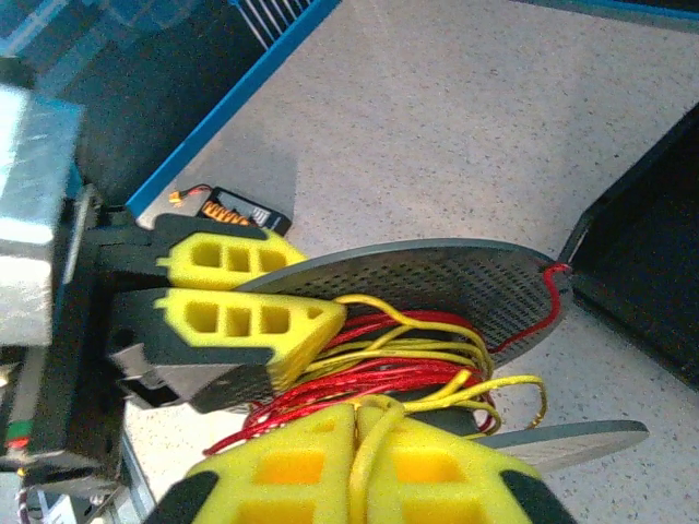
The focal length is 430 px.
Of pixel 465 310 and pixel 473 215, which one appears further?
pixel 473 215

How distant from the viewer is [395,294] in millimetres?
160

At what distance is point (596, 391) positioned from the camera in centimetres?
31.9

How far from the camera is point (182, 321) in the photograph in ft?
0.43

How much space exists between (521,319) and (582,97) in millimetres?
345

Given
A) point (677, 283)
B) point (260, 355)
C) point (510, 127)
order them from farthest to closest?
point (510, 127) → point (677, 283) → point (260, 355)

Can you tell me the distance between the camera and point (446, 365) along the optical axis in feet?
0.56

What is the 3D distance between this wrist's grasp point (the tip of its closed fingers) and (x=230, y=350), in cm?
5.5

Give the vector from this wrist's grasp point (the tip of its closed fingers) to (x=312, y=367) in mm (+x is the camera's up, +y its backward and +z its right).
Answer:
(-3, -65, -15)

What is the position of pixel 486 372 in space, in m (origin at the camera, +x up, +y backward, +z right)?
(-0.049, -0.195, 0.062)

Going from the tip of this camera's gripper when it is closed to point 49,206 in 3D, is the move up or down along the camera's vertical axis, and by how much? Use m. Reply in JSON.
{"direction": "up", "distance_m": 0.046}

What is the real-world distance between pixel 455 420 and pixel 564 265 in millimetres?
74

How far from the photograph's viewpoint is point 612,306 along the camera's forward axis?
30.5cm

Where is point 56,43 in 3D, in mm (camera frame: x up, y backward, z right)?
(288, -545, -380)

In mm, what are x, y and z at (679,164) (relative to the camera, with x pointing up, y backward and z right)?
(80, -331, 257)

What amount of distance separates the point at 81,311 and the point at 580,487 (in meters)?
0.33

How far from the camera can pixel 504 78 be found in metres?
0.48

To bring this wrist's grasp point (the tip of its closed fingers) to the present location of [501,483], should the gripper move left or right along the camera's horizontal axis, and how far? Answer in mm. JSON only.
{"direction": "right", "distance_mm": 20}

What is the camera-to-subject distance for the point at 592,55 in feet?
1.47

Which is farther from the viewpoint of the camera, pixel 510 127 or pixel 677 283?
pixel 510 127

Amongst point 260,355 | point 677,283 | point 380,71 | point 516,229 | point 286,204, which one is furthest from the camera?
point 380,71

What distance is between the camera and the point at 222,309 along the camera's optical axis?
0.14 metres

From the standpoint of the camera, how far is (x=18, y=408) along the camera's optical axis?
111 mm

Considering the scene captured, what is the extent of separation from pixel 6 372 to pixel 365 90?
53.6 cm

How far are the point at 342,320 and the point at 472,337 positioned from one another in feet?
0.20

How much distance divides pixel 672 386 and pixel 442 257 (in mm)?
267

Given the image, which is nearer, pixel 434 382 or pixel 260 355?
pixel 260 355
